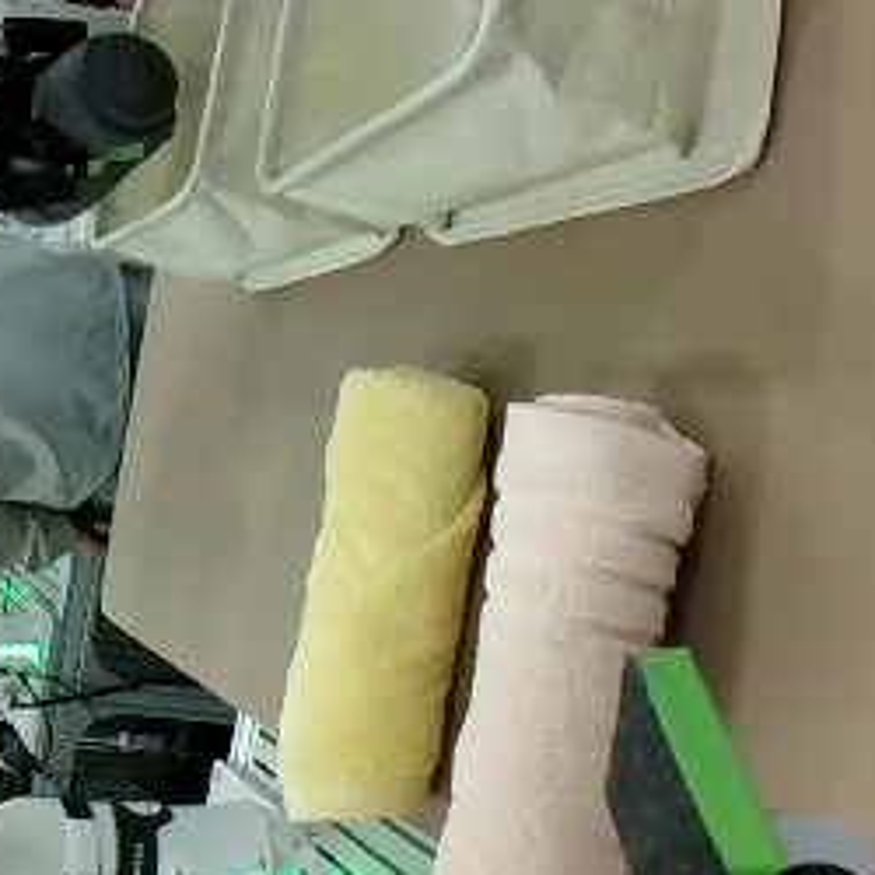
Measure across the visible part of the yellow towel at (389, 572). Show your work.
Real size ≈ 21.7 cm
Endpoints: (346, 818), (424, 374)
Size in pixels = √((424 - 346)² + (818 - 374)²) = 451 px
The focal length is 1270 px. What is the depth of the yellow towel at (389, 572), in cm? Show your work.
Depth = focal length · real size / size in pixels = 1270 · 21.7 / 451 = 61.1 cm
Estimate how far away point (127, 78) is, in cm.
78.4
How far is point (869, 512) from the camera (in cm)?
39.6
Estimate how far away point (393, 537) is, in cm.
59.2
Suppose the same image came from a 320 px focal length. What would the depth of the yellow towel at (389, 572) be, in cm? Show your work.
Depth = focal length · real size / size in pixels = 320 · 21.7 / 451 = 15.4 cm
